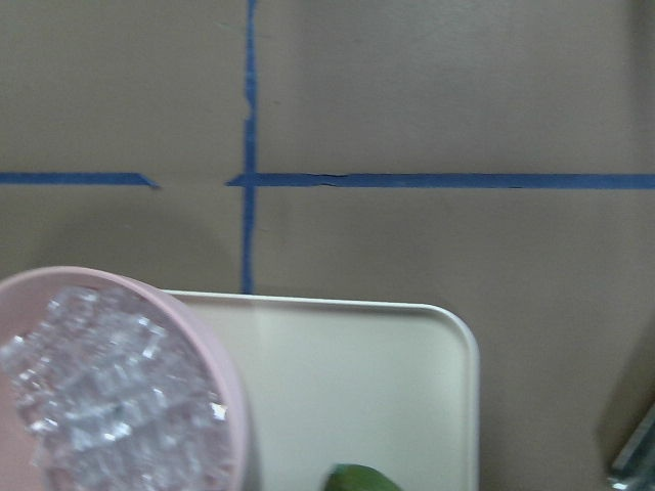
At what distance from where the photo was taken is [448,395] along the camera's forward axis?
0.329 metres

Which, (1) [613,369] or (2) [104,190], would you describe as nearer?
(1) [613,369]

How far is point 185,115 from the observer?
0.369m

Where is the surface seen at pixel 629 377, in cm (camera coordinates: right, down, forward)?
(19.9, 8.9, 31.2)

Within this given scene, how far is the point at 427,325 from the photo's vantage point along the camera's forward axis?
332 mm

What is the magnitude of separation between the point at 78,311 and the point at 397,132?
0.832 feet

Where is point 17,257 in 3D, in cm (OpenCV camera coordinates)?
(-25.9, 1.1, 39.3)

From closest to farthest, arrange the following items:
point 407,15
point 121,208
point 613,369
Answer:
1. point 613,369
2. point 407,15
3. point 121,208

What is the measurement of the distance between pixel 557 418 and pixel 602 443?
3.2cm

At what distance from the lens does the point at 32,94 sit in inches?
15.43

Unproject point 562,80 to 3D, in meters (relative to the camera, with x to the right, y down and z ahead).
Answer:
(0.159, -0.112, 0.322)

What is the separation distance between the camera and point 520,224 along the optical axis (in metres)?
0.326

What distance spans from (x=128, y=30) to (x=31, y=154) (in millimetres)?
131

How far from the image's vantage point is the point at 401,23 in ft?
1.118

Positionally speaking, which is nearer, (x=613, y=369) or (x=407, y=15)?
(x=613, y=369)

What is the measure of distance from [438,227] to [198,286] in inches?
7.35

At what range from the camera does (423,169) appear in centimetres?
33.8

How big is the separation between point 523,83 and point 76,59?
0.348m

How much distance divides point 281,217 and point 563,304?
0.206 metres

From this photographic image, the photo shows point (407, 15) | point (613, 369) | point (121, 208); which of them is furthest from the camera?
point (121, 208)

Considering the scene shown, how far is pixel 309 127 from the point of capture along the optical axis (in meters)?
0.352

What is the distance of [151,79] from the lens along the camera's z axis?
0.374 meters

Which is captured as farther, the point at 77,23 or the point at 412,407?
the point at 77,23
